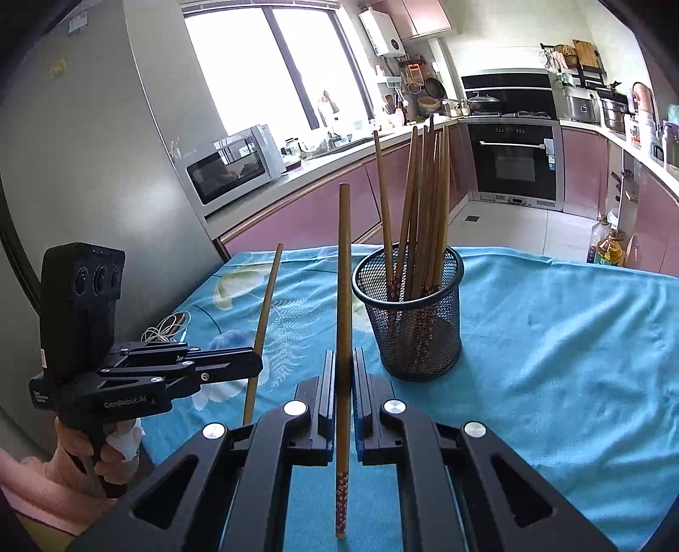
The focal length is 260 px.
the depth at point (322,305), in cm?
35.2 cm.
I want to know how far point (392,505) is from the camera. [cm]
13.9 cm.
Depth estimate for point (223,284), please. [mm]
519 mm.
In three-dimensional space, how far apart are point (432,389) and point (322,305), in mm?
191 mm.
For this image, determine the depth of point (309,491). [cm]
16.5 cm.
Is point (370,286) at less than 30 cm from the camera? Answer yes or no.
Yes.
